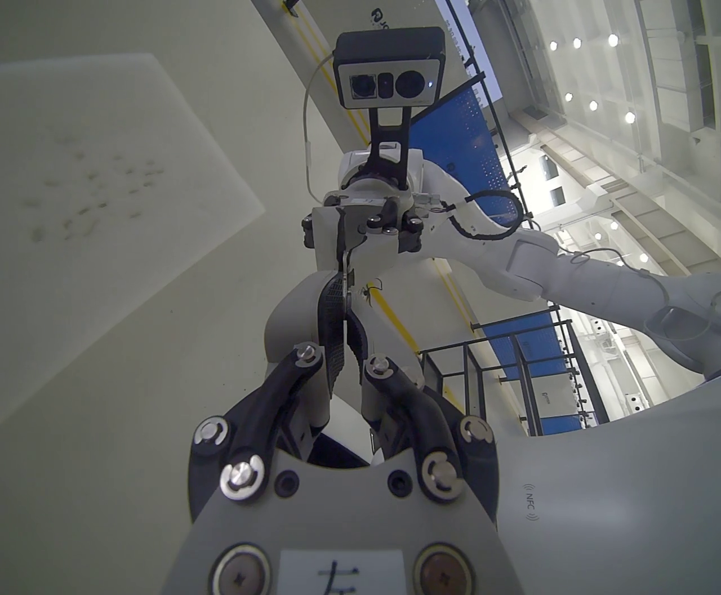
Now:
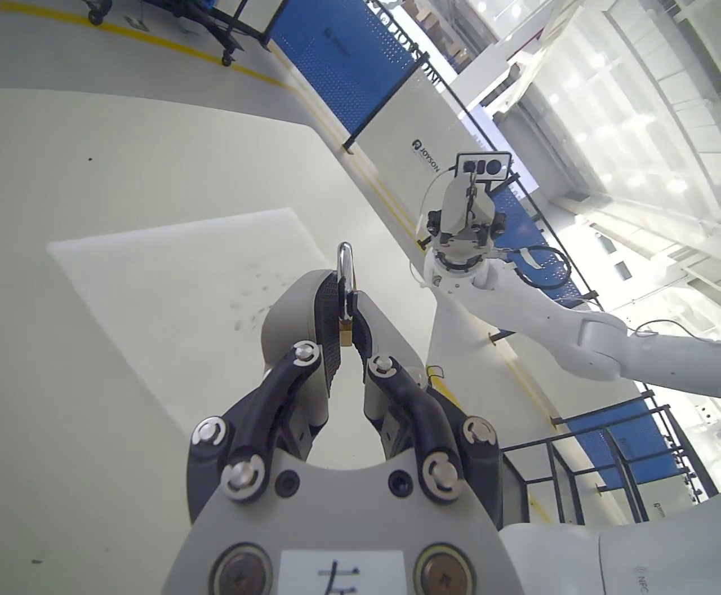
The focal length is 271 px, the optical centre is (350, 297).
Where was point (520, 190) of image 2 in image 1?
[483, 96]
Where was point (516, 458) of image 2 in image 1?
[436, 357]
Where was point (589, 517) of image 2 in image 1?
[489, 403]
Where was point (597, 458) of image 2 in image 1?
[503, 358]
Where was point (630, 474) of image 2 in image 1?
[527, 372]
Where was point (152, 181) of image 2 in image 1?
out of view
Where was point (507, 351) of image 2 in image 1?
[444, 265]
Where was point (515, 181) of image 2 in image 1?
[479, 82]
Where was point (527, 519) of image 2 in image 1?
hidden
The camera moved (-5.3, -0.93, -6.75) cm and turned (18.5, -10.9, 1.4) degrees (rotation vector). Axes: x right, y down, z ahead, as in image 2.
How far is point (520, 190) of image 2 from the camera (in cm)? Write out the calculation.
Match in image 1: (483, 96)
Lens distortion: too large to triangulate
Depth ≈ 245.8 cm
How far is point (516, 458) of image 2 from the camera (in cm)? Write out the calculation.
Match in image 1: (436, 357)
Lens distortion: too large to triangulate
Depth ≈ 200.2 cm
